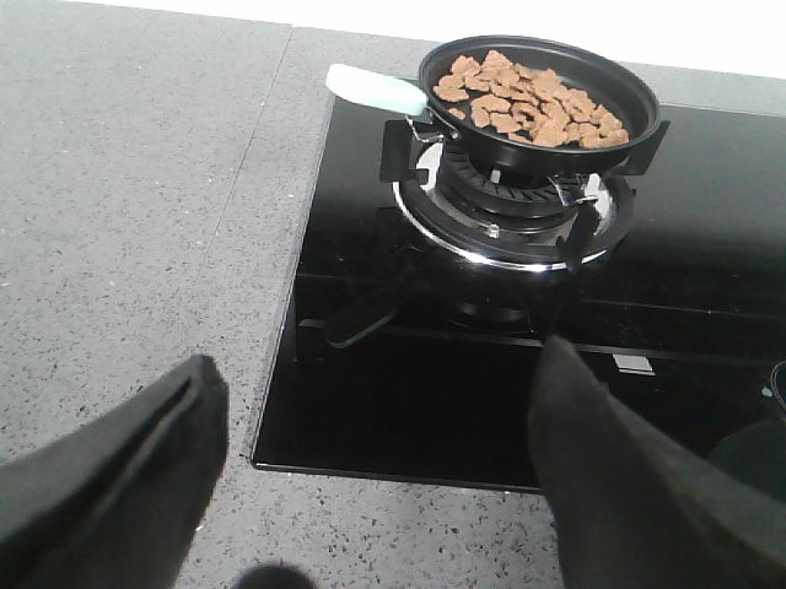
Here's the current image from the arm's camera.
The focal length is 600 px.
Prompt: If you measured the pale handle with a tape, what would you get along its longest side? Tell me briefly.
Response: Approximately 6.3 centimeters.

Prompt: Work out how far the meat at (528, 101) is from the pale handle at (375, 88). Tell me briefly.
Response: Roughly 14.5 centimeters in a straight line.

Prompt: Hey, which is nearer the camera, the black frying pan or the pale handle? Tell me briefly.
Response: Closer: the pale handle

Prompt: If I'm looking through this camera, how far away is the meat? Tell me briefly.
Response: Estimated at 42.9 centimeters.

